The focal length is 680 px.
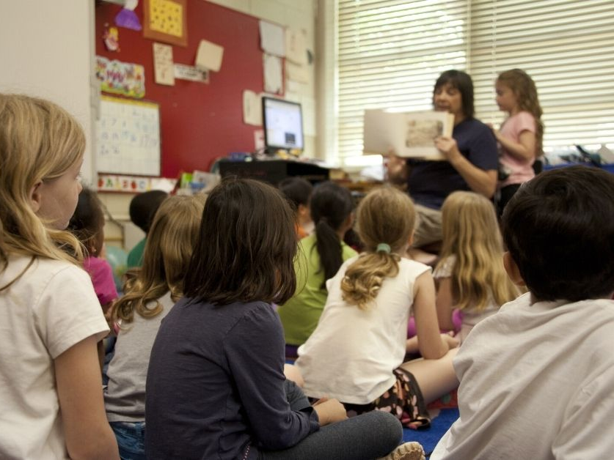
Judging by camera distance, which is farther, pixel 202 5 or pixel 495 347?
pixel 202 5

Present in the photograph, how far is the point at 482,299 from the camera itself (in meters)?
2.17

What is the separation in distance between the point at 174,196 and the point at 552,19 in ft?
12.0

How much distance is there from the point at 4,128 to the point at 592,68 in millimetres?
4252

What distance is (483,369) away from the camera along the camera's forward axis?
901mm

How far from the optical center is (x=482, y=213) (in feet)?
7.41

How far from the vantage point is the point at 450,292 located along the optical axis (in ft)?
7.45

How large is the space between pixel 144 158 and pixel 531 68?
261cm

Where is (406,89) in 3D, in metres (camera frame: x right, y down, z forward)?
(0.73, -1.04, 5.03)

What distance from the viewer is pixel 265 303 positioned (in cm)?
115

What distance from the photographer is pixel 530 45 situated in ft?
15.0

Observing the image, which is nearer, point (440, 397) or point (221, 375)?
point (221, 375)

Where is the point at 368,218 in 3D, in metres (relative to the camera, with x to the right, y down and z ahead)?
(0.18, -0.03, 1.97)

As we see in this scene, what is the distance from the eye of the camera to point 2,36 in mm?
2470

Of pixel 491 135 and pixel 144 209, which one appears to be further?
pixel 491 135

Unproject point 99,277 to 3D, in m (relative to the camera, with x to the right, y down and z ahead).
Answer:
(-0.54, 0.13, 1.76)

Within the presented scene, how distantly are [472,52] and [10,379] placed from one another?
4466 millimetres

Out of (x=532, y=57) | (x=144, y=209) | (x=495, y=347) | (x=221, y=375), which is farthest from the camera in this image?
(x=532, y=57)

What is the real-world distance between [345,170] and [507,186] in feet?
6.76

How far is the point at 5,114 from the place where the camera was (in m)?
0.89

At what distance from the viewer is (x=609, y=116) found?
4.35 meters

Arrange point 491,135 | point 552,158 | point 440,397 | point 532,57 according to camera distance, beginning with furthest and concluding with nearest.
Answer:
point 532,57 → point 552,158 → point 491,135 → point 440,397

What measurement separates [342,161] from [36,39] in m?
3.08
